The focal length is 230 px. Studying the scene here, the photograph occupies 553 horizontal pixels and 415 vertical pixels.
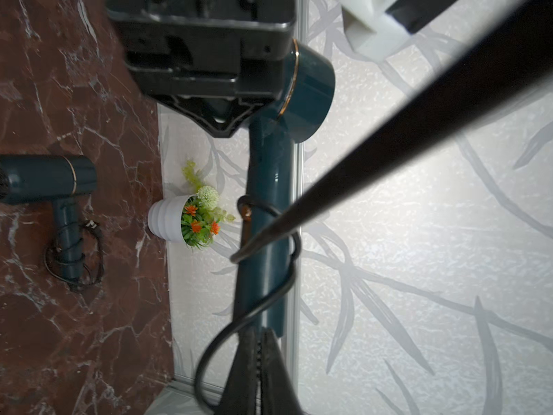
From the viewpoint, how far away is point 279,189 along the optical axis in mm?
156

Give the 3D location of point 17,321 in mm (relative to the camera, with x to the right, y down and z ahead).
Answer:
(-404, 166, 323)

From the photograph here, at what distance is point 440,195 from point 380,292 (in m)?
0.25

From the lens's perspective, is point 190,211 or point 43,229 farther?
point 190,211

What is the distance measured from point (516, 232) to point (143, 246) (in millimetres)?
830

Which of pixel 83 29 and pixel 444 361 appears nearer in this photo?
pixel 83 29

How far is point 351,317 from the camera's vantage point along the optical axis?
0.62 m

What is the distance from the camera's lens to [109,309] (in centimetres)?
48.2

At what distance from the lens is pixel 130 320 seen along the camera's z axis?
1.769 feet

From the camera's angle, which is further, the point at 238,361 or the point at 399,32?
the point at 399,32

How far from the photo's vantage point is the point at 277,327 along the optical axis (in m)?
0.14

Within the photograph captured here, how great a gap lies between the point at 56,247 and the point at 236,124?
42.0 cm

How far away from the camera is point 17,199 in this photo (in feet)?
0.94

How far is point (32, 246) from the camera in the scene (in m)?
0.34

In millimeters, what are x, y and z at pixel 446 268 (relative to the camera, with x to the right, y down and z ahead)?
(375, 127, 556)

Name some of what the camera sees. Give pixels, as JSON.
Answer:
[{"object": "thin black flexible cord", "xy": [284, 287]}]

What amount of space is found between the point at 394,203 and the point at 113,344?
0.71m

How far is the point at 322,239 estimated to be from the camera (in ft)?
1.99
